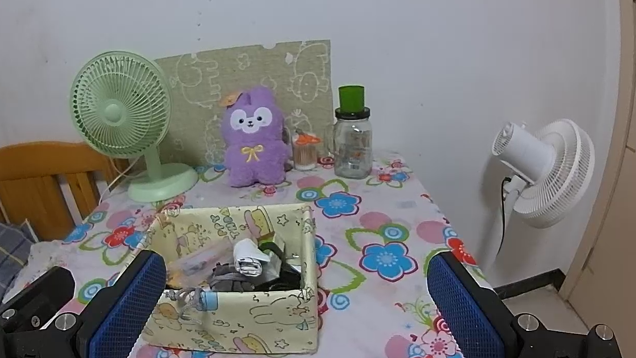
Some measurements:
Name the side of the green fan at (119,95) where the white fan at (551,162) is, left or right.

right

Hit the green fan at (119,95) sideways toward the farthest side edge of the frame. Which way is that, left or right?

right

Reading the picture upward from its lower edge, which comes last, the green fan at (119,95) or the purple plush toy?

the green fan

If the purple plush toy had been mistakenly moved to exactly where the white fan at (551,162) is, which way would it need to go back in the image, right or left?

left

